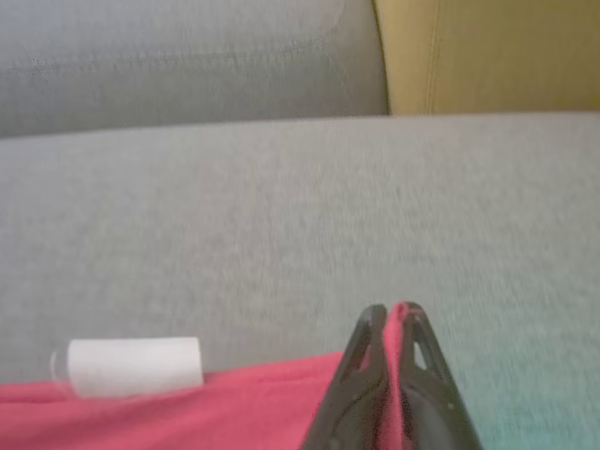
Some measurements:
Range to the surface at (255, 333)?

About 14.0cm.

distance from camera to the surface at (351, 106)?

Somewhere near 39.7cm.

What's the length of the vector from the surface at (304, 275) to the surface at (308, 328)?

Roughly 2.3cm in a straight line.

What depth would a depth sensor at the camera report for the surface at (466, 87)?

That's 31.1cm.

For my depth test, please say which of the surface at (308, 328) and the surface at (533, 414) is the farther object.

The more distant is the surface at (308, 328).

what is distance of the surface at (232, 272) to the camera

That's 16.0cm.

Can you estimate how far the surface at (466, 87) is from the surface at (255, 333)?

Roughly 26.0cm in a straight line.

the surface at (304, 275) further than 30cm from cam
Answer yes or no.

No

